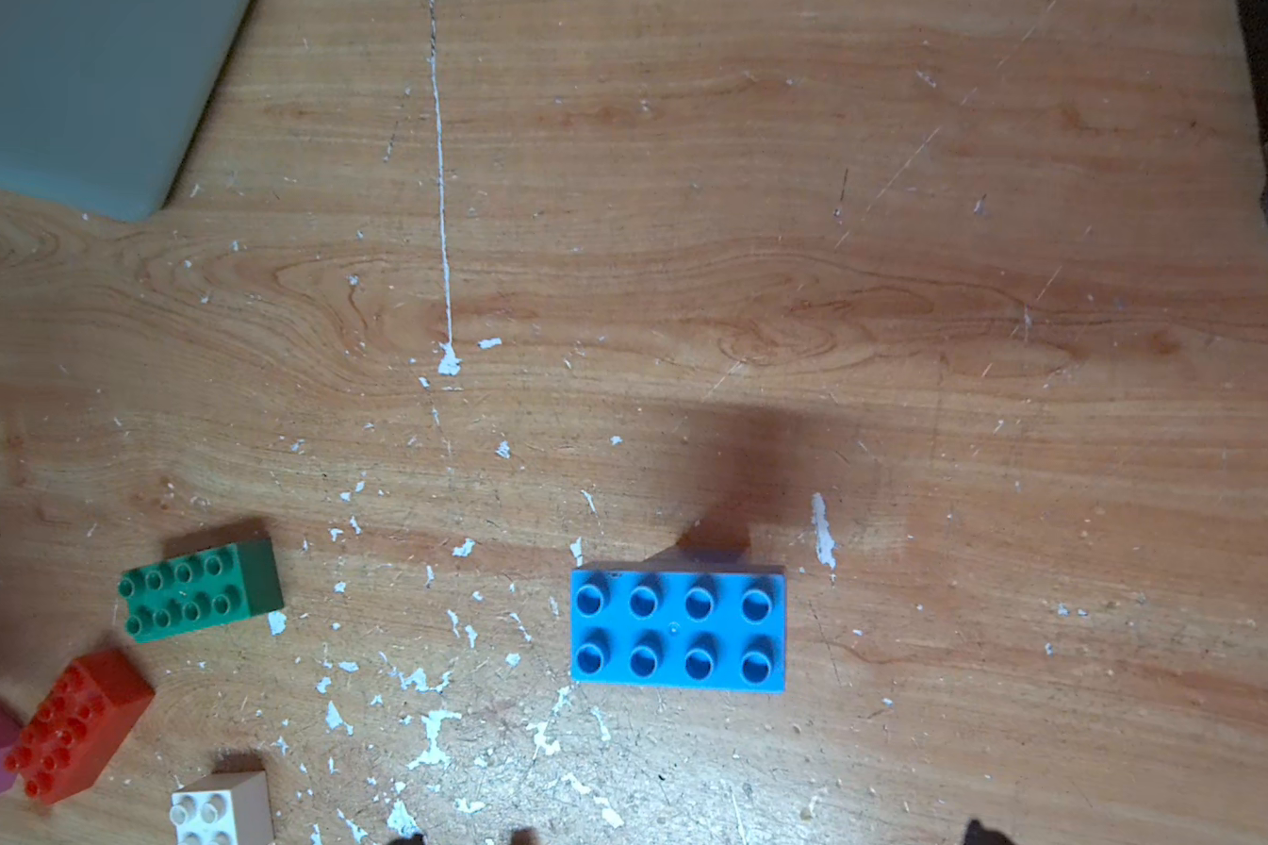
<question>Width across the green eight-stud brick near column 214, row 587, please. Roughly is fine. Tell me briefly.</question>
<answer>Best guess: 3 centimetres.</answer>
<question>Calculate the distance from the wide blue lego brick near column 691, row 626 to the green eight-stud brick near column 214, row 587. Roughly is fine. Answer in a sentence.</question>
<answer>My estimate is 23 centimetres.</answer>
<question>What's the real length of the wide blue lego brick near column 691, row 626, longest dimension? Roughly is fine. Answer in a sentence.</question>
<answer>That's around 6 centimetres.</answer>
<question>Camera-to-green eight-stud brick near column 214, row 587 range? Roughly is fine. Answer in a sentence.</question>
<answer>The green eight-stud brick near column 214, row 587 sits about 28 centimetres away.</answer>
<question>The green eight-stud brick near column 214, row 587: how long? Roughly is fine. Tell me briefly.</question>
<answer>Roughly 7 centimetres.</answer>
